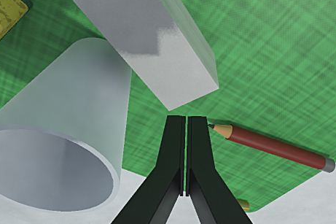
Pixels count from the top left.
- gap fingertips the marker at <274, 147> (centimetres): 16.4
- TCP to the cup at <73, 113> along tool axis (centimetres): 1.2
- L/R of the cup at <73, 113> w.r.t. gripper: left
